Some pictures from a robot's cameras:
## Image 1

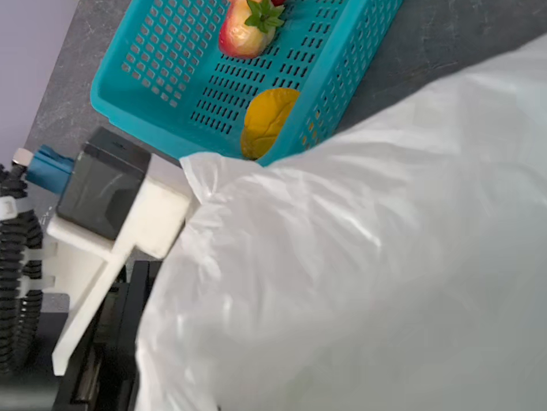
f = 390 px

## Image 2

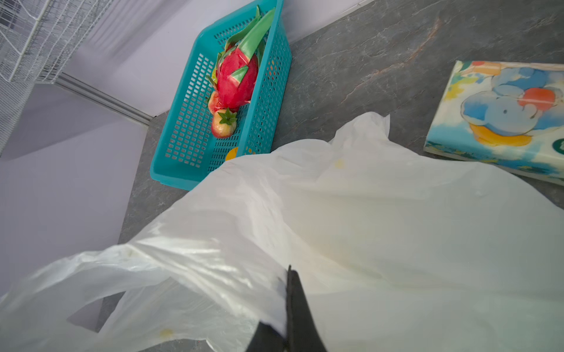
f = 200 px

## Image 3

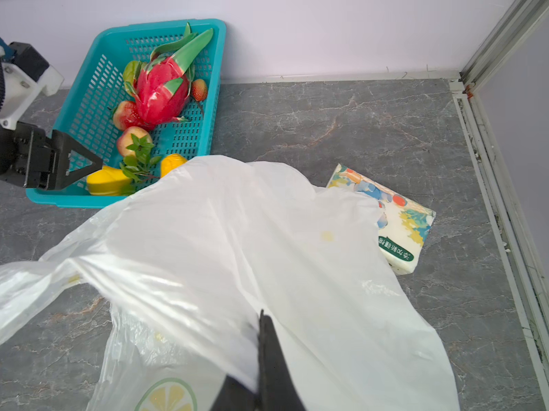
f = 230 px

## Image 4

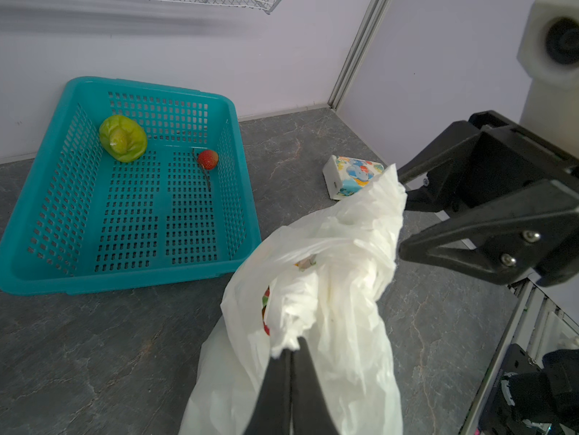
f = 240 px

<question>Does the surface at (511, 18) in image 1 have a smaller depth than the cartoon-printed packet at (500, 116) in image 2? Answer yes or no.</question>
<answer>no</answer>
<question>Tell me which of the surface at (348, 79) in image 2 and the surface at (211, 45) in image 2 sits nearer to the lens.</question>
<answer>surface at (348, 79) in image 2</answer>
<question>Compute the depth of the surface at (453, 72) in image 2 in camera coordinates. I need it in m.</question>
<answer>0.217</answer>
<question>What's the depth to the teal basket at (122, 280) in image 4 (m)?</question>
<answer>0.254</answer>
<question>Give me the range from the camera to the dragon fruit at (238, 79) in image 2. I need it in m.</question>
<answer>0.392</answer>
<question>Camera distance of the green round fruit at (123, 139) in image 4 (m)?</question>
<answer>0.396</answer>
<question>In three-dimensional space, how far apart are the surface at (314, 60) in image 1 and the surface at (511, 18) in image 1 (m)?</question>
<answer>0.155</answer>
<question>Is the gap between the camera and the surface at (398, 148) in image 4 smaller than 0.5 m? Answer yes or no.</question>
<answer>no</answer>
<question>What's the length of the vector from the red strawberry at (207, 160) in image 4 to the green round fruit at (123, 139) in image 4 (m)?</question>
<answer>0.139</answer>
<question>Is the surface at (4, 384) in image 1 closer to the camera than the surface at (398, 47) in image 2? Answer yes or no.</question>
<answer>yes</answer>
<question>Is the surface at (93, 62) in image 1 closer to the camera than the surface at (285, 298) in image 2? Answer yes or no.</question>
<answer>no</answer>
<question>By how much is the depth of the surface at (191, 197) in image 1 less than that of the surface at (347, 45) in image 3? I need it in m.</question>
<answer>0.307</answer>
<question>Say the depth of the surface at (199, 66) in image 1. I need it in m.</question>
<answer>0.475</answer>
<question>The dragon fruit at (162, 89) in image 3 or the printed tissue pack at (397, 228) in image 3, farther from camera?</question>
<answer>dragon fruit</answer>
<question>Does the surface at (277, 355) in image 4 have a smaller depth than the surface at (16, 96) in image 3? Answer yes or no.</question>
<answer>yes</answer>
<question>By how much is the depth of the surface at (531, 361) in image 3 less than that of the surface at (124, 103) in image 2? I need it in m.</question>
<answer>0.407</answer>
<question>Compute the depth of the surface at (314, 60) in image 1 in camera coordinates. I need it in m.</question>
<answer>0.404</answer>
